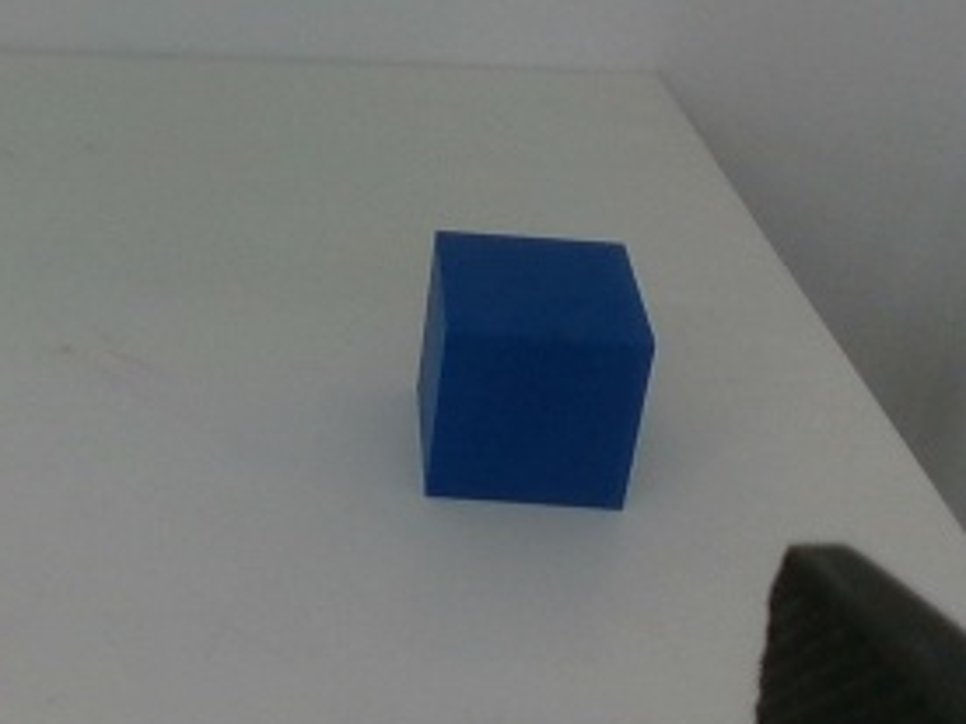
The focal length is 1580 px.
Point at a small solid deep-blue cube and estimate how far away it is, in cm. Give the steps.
Position in the image: (540, 330)
Edge pixels: (526, 502), (545, 241)
Apparent size = √((545 − 526)² + (502 − 241)²) = 262 px
Physical size ≈ 6.7 cm
Distance from the camera = focal length × physical size / apparent size = 1580 × 6.7 / 262 = 40.4 cm
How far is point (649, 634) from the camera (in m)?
0.355
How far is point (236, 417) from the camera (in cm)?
42.2
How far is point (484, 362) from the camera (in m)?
0.372
